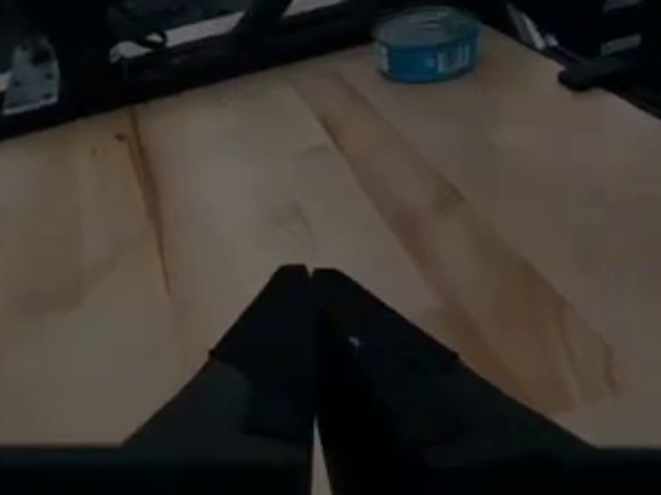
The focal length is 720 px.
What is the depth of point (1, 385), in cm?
36.2
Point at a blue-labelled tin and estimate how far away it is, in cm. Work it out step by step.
Location: (425, 38)
Opposite edges: (376, 45), (478, 45)
Size in pixels = 478 - 376 = 102 px
Physical size ≈ 8.0 cm
Distance = focal length × physical size / size in pixels = 720 × 8.0 / 102 = 56.5 cm
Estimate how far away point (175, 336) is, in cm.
36.9
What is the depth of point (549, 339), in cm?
32.3
